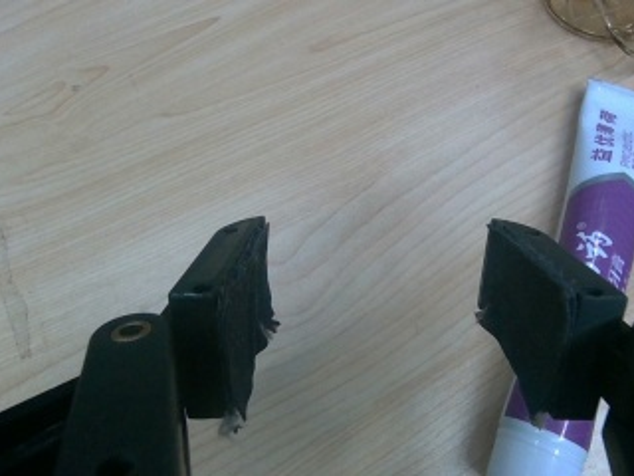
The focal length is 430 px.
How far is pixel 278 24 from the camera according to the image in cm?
25.7

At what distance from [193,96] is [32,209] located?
0.10m

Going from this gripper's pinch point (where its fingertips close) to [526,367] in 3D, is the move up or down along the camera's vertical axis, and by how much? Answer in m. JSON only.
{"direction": "down", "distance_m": 0.018}

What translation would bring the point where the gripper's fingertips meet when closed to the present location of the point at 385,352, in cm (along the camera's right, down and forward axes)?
(1.4, 4.1, 6.8)

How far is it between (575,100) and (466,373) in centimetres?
15.5

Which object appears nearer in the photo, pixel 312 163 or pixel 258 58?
pixel 312 163

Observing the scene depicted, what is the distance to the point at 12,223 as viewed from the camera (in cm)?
22.2

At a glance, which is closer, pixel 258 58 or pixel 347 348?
pixel 347 348

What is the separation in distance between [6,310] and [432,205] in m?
0.20

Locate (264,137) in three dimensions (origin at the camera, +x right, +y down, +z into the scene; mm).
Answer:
(-27, -53, 228)

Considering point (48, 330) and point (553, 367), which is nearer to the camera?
point (553, 367)

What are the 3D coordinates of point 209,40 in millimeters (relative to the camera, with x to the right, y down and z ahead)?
(-64, -117, 257)

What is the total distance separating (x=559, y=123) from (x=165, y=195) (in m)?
0.20

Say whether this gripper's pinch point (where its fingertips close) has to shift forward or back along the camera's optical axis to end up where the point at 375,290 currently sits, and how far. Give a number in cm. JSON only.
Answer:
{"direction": "forward", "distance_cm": 7.8}

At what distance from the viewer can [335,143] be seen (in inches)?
8.74

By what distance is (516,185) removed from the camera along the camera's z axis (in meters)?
0.20

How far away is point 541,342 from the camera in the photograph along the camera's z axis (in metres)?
0.08

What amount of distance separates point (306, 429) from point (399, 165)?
0.13m

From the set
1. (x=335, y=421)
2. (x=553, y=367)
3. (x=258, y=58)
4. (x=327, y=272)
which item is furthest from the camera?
(x=258, y=58)

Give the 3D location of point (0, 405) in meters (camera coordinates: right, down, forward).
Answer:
(-0.135, 0.072, 0.189)

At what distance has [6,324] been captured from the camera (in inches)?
7.97

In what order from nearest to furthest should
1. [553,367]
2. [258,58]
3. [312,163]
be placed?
[553,367] → [312,163] → [258,58]

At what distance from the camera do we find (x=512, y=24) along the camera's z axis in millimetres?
242

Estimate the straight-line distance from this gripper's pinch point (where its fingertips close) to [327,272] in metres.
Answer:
0.09

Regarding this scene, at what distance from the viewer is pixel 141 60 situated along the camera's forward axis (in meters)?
0.26

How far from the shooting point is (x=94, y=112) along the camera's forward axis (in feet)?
0.80

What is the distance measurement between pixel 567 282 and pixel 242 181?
0.562 ft
